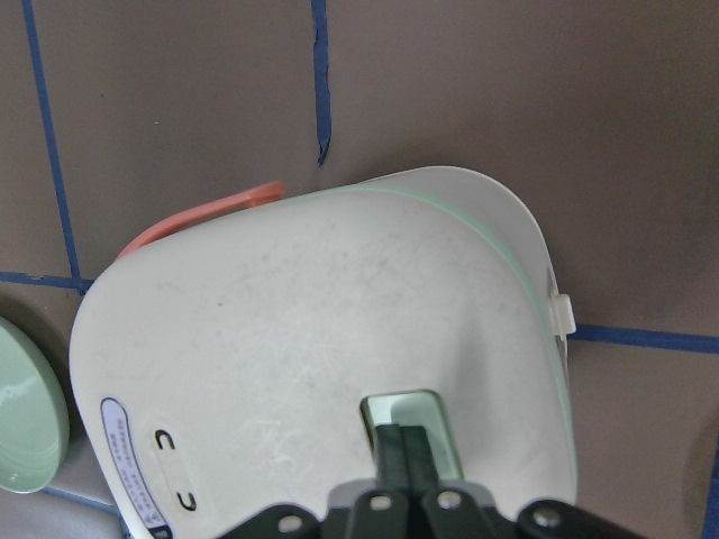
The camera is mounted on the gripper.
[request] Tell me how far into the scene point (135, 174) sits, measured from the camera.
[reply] Depth: 396mm.
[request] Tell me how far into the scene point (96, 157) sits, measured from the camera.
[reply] Depth: 406mm.
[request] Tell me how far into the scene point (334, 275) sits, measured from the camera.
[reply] Depth: 147mm.
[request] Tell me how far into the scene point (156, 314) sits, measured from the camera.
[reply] Depth: 173mm.
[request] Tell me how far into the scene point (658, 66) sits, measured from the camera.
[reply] Depth: 259mm.
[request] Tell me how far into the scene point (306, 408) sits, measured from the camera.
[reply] Depth: 158mm.
